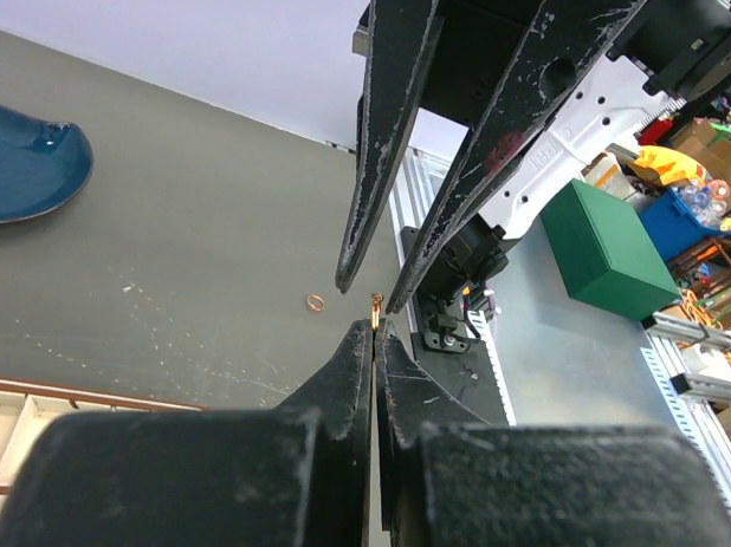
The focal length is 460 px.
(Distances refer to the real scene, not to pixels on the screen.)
Between the spot at pixel (x=659, y=222) and the spot at pixel (x=690, y=233), the distance is 19.3 cm.
Between the spot at pixel (x=480, y=44) and the spot at pixel (x=409, y=182), the distance is 62.7 cm.
Between the spot at pixel (x=225, y=407) and the spot at pixel (x=632, y=343), the distance is 69.0 cm.
Measured from the camera, the closer of the spot at pixel (x=225, y=407) and the spot at pixel (x=409, y=182) is the spot at pixel (x=225, y=407).
Between the spot at pixel (x=690, y=233) and the spot at pixel (x=253, y=193), the greater distance from the camera belongs to the spot at pixel (x=690, y=233).
